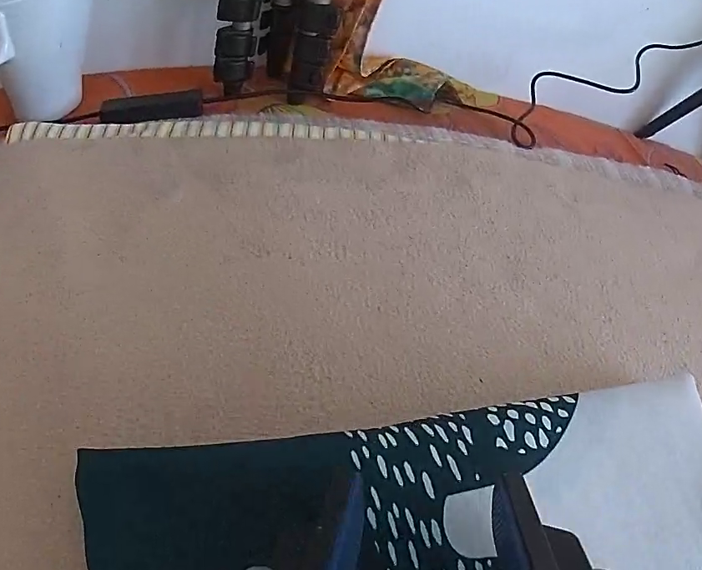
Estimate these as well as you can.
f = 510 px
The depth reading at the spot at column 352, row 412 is eighteen centimetres.
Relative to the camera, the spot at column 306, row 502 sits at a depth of fourteen centimetres.
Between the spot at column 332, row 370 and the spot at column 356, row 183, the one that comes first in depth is the spot at column 332, row 370.
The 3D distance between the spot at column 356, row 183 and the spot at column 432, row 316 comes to nine centimetres.
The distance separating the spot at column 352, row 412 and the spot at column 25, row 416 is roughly thirteen centimetres.
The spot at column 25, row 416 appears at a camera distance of sixteen centimetres.
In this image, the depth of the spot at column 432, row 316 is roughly twenty-two centimetres.
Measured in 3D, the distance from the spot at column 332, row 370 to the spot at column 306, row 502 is six centimetres.
